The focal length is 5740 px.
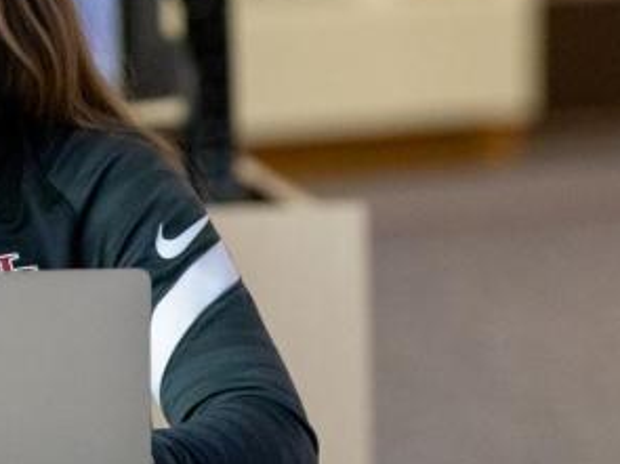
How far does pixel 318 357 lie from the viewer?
19.7 ft

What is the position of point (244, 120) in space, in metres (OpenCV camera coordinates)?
(-0.16, -0.27, 14.08)

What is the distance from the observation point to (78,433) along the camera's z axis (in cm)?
396

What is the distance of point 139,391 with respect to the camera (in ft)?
12.9

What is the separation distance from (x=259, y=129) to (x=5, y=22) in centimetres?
916

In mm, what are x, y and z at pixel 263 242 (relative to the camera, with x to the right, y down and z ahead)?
(-48, 11, 5965)

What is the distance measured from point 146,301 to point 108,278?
3 centimetres

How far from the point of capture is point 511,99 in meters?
14.4

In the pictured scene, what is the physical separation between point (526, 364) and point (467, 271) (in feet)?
4.85

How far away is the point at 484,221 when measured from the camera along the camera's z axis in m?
13.2

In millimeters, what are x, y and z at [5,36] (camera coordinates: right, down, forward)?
(-268, -172, 5043)

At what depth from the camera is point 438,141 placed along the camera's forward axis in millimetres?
14760

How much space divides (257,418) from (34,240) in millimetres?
699

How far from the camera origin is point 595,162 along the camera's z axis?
47.1ft

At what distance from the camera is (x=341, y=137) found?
569 inches

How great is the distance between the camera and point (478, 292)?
11934mm
